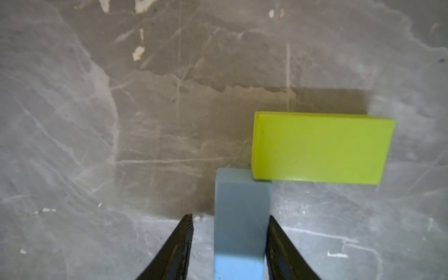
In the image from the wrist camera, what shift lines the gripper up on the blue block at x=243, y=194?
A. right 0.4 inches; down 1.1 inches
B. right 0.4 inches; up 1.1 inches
B. right 0.4 inches; up 1.1 inches
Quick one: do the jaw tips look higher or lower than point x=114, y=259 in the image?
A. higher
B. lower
A. higher
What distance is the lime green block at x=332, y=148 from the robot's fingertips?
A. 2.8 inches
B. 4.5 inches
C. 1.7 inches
A. 2.8 inches
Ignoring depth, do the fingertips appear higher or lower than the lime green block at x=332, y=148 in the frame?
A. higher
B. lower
B. lower
